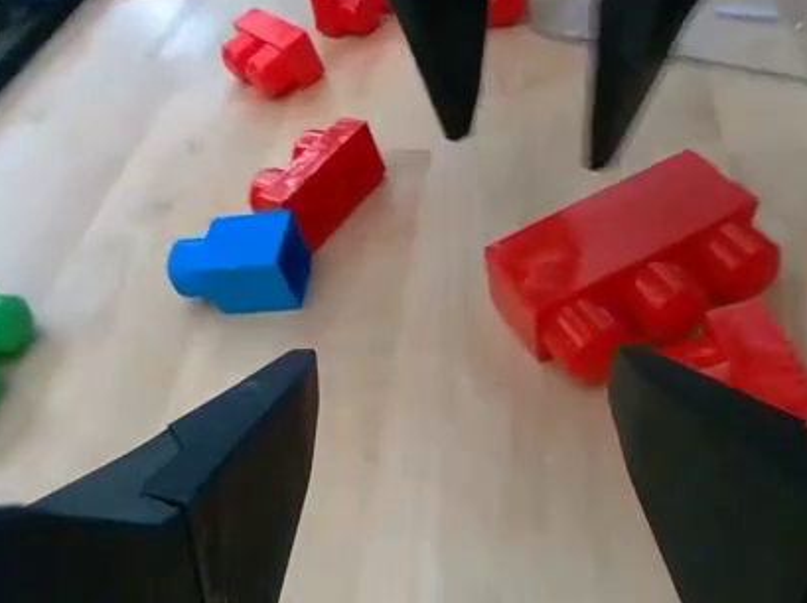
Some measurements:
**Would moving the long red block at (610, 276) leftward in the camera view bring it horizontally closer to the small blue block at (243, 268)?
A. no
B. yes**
B.

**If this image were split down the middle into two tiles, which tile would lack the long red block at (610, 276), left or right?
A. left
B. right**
A.

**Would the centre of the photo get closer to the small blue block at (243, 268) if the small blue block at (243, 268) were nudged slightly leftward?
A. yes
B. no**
B.

